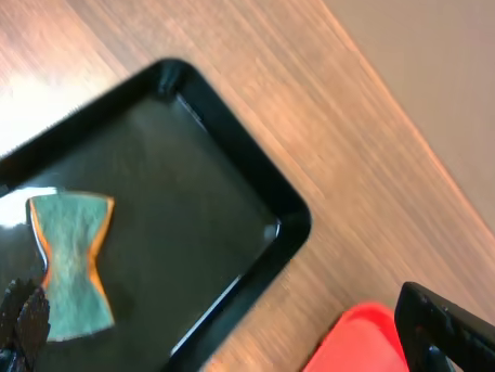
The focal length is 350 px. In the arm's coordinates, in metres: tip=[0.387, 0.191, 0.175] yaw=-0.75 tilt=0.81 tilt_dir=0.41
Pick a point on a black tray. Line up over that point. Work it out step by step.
Black tray: at (247, 193)
Where the gripper would land: (122, 285)
Error right in the image ≈ 0.104 m
Error up in the image ≈ 0.079 m
Image right, in the arm's axes = (cos(yaw), sin(yaw)) = (cos(-0.75), sin(-0.75)) = (0.732, -0.682)
Image up, in the arm's axes = (-sin(yaw), cos(yaw)) = (0.682, 0.732)
Move = error right × image right + error up × image up = 0.104 × (0.732, -0.682) + 0.079 × (0.682, 0.732) = (0.130, -0.013) m
Goal = tip + move = (0.387, 0.191) + (0.130, -0.013) = (0.517, 0.178) m
Length of the move = √(0.130² + (-0.013)²) = 0.131 m
Lined up before moving (within 0.02 m)? 0.131 ≥ 0.02, so no
